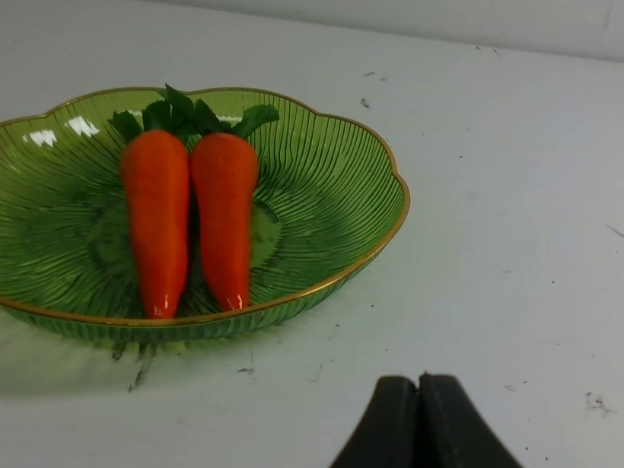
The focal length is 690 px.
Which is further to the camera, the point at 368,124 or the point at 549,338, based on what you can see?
the point at 368,124

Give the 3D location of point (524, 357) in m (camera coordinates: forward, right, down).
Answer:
(0.338, 0.107, 0.062)

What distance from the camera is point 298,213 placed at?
17.26 inches

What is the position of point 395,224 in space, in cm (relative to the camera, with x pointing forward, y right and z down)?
(36.2, 4.4, -0.5)

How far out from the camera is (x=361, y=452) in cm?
8.8

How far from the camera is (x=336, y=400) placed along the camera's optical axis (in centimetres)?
31.4

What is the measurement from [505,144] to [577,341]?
233 mm

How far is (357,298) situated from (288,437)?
0.10 m

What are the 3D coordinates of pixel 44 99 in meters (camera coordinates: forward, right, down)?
(0.577, -0.208, -0.106)

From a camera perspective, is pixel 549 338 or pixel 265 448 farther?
pixel 549 338

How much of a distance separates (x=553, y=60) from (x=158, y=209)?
497mm

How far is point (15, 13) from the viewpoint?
2.466 feet

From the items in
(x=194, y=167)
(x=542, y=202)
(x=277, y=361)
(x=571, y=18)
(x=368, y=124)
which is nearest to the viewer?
(x=277, y=361)

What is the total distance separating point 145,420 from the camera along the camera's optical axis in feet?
1.00

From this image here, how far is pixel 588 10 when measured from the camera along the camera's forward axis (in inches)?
28.06

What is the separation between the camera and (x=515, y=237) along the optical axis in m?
0.43

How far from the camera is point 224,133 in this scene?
47.1cm

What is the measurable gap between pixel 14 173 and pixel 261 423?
0.23m

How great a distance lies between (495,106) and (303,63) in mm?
190

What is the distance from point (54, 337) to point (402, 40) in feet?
1.71

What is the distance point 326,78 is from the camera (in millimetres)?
640

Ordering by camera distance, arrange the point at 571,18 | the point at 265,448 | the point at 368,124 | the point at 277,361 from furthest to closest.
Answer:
the point at 571,18, the point at 368,124, the point at 277,361, the point at 265,448

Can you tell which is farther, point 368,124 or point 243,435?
point 368,124
